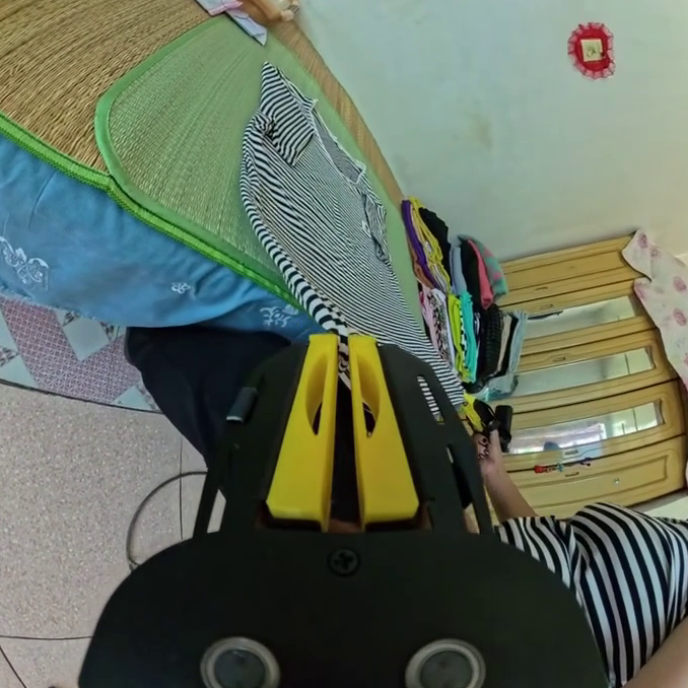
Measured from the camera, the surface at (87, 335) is 0.70 metres away.
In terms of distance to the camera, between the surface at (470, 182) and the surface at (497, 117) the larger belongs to the surface at (470, 182).
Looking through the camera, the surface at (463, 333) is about 1.57 metres away.
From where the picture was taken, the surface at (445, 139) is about 1.42 metres away.
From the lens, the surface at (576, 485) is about 1.70 metres away.
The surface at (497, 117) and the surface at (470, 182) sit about 0.54 metres from each other.
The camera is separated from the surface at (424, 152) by 1.53 metres.
